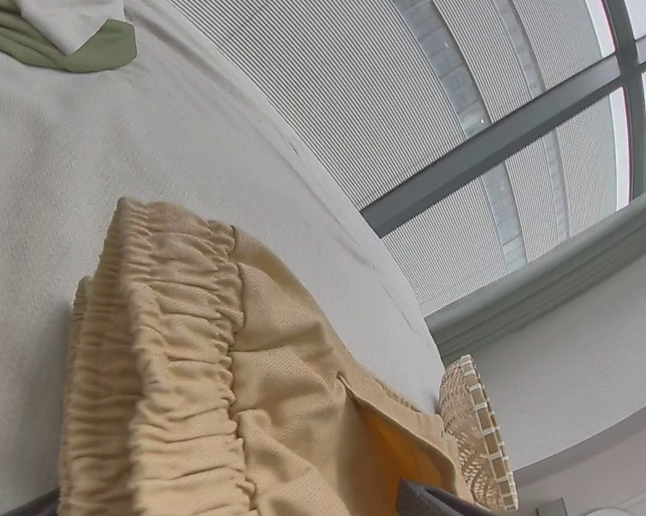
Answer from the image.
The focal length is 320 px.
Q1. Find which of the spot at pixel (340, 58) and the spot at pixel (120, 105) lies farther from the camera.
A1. spot at pixel (340, 58)

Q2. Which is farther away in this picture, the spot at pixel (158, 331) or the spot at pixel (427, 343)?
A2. spot at pixel (427, 343)

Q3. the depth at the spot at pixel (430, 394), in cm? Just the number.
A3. 51.3

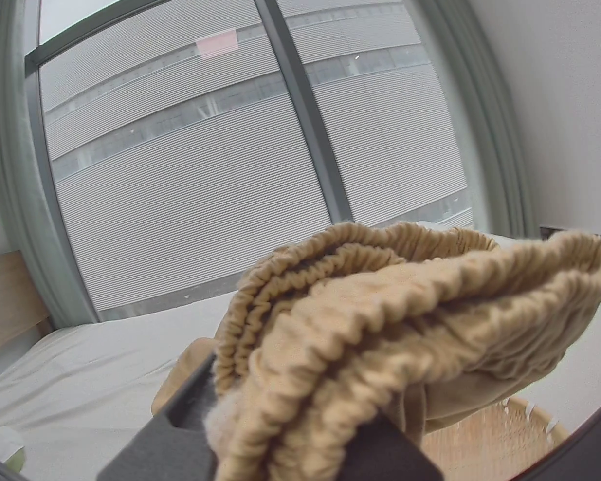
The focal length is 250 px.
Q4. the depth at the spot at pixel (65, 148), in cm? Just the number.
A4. 93.3

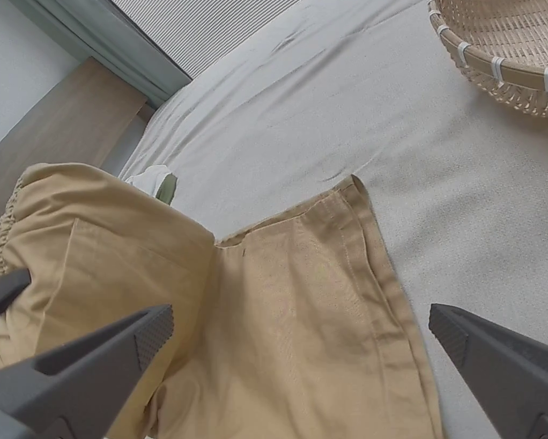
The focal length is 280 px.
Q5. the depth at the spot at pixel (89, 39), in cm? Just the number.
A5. 102.6

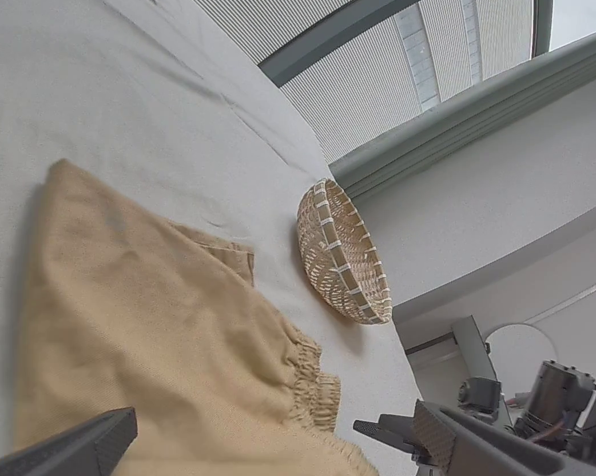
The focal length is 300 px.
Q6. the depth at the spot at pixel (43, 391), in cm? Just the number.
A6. 7.9

